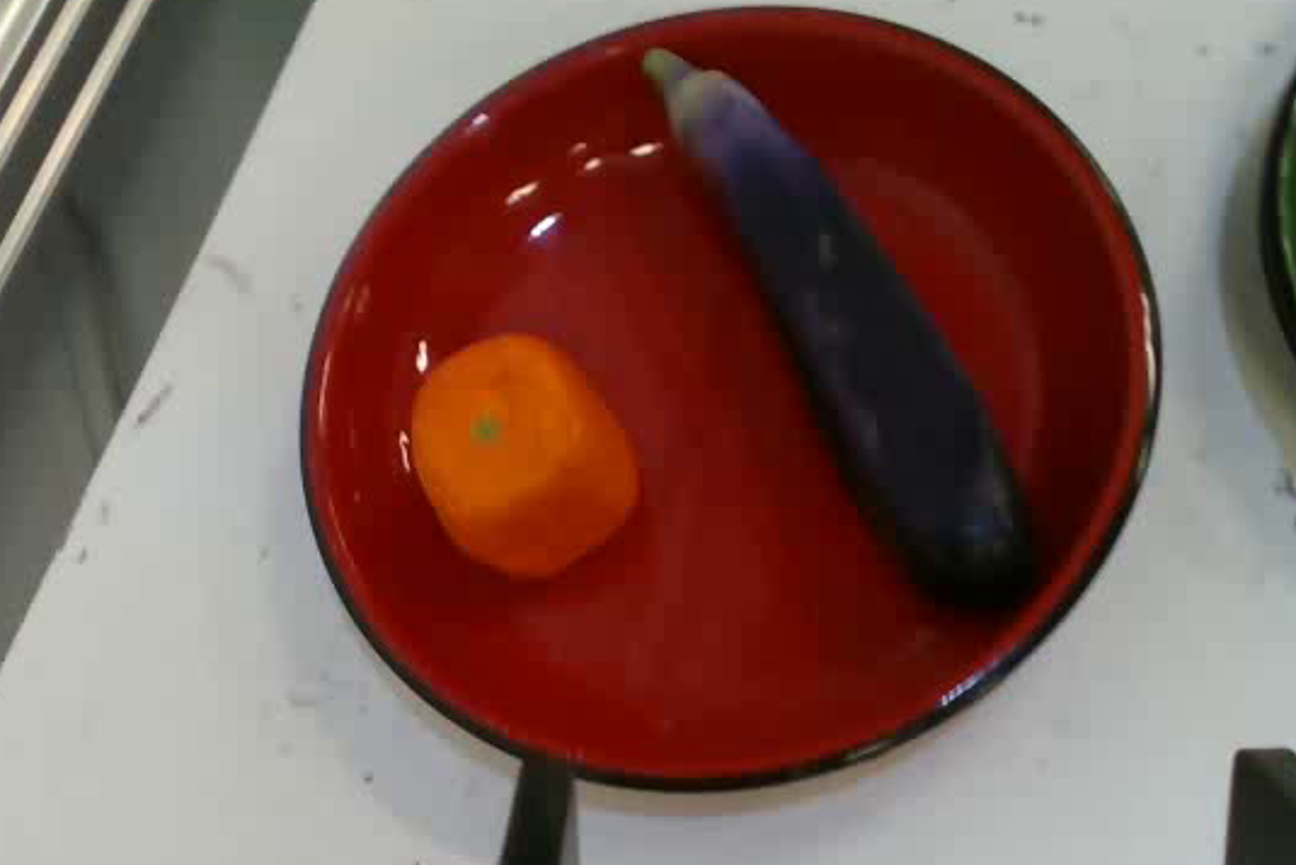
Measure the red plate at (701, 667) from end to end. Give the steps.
Physical size ~ 24.1 cm
Opposite edges: (343, 592), (1116, 205)
Apparent size = sqrt((1116 - 343)**2 + (592 - 205)**2) = 864 px
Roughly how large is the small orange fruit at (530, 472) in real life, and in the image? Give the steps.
Physical size ~ 6.9 cm
Opposite edges: (458, 351), (581, 557)
Apparent size = sqrt((581 - 458)**2 + (557 - 351)**2) = 240 px
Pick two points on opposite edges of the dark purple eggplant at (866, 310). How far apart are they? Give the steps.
Physical size ~ 3.7 cm
Opposite edges: (791, 348), (910, 289)
Apparent size = sqrt((910 - 791)**2 + (348 - 289)**2) = 133 px
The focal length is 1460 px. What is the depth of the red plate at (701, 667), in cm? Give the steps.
Depth = focal length * physical size / apparent size = 1460 * 24.1 / 864 = 40.7 cm
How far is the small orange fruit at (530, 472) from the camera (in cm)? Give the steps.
Depth = focal length * physical size / apparent size = 1460 * 6.9 / 240 = 42.0 cm
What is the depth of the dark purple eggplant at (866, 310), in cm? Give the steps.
Depth = focal length * physical size / apparent size = 1460 * 3.7 / 133 = 40.6 cm
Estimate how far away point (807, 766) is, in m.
0.37
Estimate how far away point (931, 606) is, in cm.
40.4
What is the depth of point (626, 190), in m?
0.48
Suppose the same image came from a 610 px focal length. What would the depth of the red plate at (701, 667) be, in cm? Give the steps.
Depth = focal length * physical size / apparent size = 610 * 24.1 / 864 = 17.0 cm
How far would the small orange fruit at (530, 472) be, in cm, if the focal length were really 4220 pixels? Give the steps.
Depth = focal length * physical size / apparent size = 4220 * 6.9 / 240 = 121.3 cm
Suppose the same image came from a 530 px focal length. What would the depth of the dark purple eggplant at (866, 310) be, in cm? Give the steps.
Depth = focal length * physical size / apparent size = 530 * 3.7 / 133 = 14.7 cm
